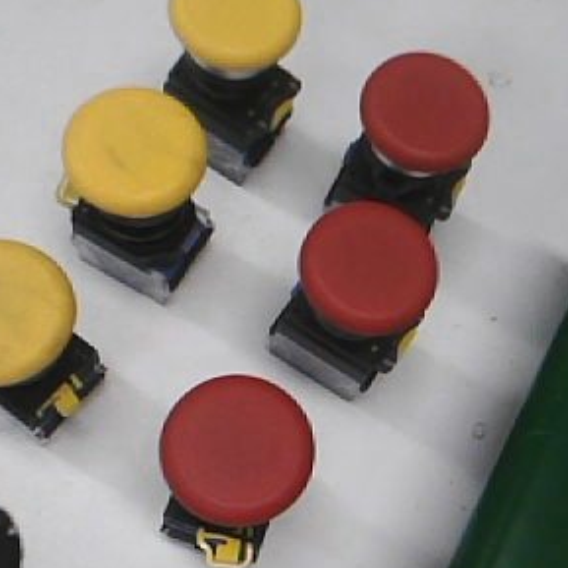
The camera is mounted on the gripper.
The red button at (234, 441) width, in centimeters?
about 3.7 cm
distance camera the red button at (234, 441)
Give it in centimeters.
about 23.7 cm
